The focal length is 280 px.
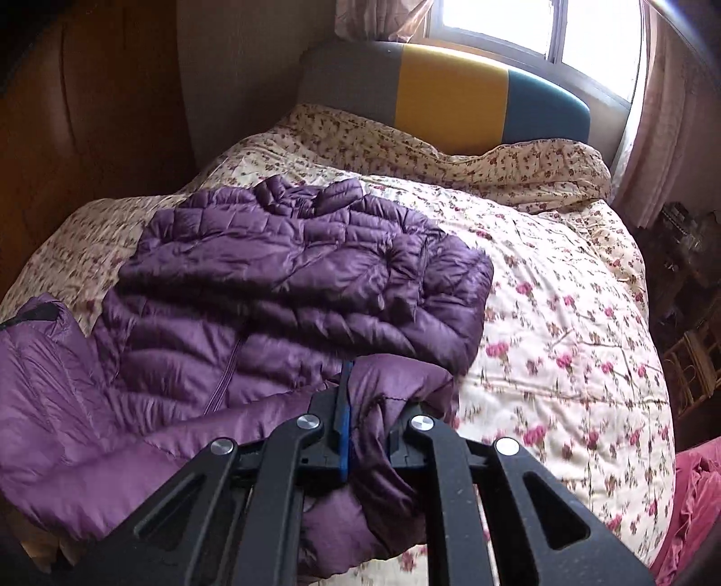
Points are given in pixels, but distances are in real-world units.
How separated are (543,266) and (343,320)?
339 mm

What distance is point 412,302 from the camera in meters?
0.269

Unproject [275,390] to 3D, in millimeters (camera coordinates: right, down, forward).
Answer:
(-72, 75, 219)

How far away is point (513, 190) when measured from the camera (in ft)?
2.619

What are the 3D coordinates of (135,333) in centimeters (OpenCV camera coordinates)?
(-24.7, 3.4, 22.9)

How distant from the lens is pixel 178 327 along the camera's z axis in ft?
0.803

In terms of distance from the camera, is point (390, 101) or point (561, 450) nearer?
point (561, 450)

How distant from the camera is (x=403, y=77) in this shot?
698mm

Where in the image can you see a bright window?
(540, 32)

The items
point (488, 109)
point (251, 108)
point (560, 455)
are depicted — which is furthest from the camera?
point (251, 108)

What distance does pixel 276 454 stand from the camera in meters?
0.063

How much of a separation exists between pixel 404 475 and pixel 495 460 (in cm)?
2.6

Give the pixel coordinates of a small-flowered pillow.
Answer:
[449,172]

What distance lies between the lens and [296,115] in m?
0.827

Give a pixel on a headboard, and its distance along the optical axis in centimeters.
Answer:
(450, 94), 69.7 centimeters

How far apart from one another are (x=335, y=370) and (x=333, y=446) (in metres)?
0.166

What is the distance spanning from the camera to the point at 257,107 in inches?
44.07

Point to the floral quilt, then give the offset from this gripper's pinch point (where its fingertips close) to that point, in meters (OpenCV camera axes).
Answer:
(563, 342), offset (0.262, 0.016, 0.157)

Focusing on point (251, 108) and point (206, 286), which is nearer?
point (206, 286)

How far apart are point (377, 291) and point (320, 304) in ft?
0.188

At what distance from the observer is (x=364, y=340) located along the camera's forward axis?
0.250 m
